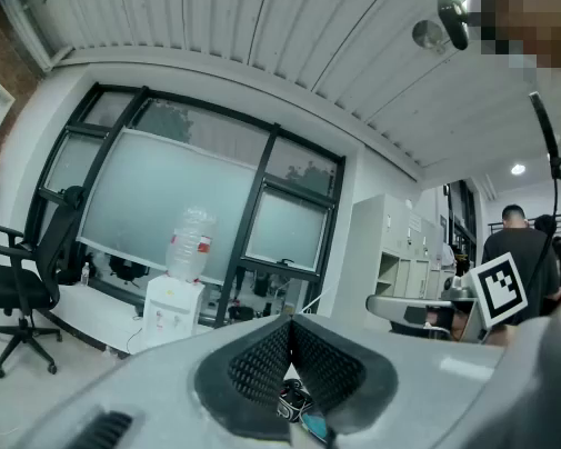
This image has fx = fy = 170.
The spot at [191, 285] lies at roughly 3.1 feet from the camera.
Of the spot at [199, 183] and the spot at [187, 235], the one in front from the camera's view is the spot at [187, 235].
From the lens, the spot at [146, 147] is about 4.7 feet away.
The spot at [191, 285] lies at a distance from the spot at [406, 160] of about 9.6 feet.
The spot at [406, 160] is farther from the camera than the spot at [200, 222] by 3.5 feet.
